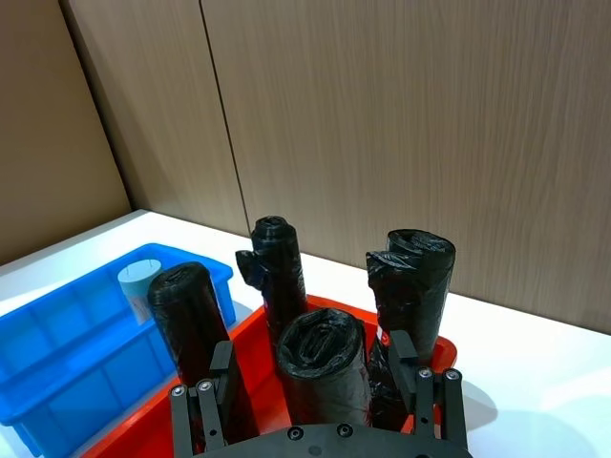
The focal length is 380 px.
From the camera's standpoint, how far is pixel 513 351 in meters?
0.36

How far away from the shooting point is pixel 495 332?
1.285 ft

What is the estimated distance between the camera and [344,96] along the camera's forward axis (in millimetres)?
434

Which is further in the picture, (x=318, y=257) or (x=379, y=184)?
(x=318, y=257)

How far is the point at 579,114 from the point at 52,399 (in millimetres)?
483

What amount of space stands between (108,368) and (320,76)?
0.38 m

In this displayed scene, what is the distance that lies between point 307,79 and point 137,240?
475mm

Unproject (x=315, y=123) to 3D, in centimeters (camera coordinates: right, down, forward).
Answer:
(1.5, -13.4, 47.5)

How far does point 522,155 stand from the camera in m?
0.34

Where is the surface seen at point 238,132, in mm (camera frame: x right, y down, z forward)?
(-100, -148, 569)

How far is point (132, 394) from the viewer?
357 mm

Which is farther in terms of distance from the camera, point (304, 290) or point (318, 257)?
point (318, 257)

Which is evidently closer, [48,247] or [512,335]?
[512,335]

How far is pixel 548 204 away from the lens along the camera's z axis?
34.8 cm

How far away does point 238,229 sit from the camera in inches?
26.77

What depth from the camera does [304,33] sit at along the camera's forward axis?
17.12 inches

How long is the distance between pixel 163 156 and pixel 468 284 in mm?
588
